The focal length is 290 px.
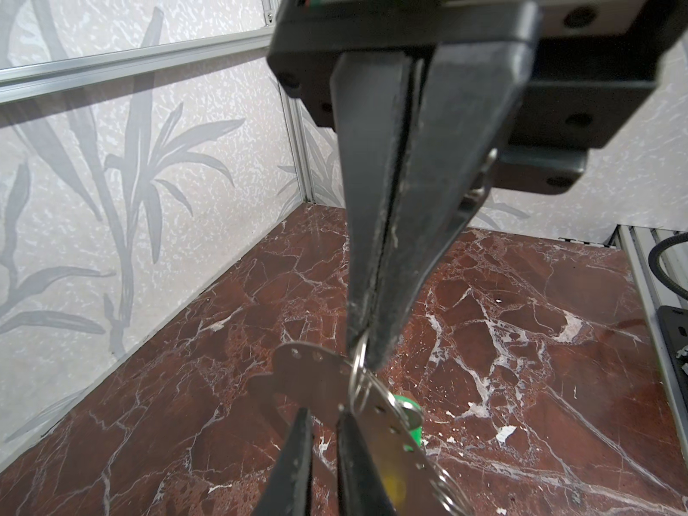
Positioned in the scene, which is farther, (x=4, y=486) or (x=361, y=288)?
(x=4, y=486)

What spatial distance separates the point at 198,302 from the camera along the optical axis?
22.23 inches

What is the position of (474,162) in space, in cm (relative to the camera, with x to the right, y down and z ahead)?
(2.9, -2.0, 6.8)

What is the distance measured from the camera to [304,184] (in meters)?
0.88

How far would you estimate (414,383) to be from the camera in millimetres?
399

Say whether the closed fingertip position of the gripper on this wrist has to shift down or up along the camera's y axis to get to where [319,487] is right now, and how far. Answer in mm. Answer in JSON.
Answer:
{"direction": "down", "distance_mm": 185}

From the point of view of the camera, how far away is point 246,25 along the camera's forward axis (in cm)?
61.7

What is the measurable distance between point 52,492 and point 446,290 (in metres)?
0.61

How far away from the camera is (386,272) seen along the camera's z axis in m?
0.08

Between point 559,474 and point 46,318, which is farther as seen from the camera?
point 46,318

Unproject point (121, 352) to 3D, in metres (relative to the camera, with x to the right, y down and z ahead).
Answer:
(-0.408, 0.162, 0.501)

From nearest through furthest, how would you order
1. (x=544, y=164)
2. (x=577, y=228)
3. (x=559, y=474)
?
(x=544, y=164)
(x=559, y=474)
(x=577, y=228)

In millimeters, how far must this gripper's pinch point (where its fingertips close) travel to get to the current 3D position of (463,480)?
306

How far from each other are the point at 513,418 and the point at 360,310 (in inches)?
14.64

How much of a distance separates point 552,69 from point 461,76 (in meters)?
0.03

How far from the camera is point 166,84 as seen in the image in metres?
0.49

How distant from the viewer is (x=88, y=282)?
442mm

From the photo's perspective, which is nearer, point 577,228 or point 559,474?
point 559,474

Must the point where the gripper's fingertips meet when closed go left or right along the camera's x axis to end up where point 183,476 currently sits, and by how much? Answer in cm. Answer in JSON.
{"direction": "left", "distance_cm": 18.6}

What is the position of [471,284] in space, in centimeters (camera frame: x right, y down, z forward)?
(22.1, 4.4, 52.4)

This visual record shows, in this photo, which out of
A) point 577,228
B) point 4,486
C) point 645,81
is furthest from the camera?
point 577,228

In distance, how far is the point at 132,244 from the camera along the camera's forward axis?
49.2cm

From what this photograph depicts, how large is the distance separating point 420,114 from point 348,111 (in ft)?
0.06

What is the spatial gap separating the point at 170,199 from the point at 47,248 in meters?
0.20

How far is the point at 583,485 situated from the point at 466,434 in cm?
10.6

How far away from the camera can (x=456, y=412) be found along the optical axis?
0.37m

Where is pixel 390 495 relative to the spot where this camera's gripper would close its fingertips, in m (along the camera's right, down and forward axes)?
(0.024, 0.029, 0.011)
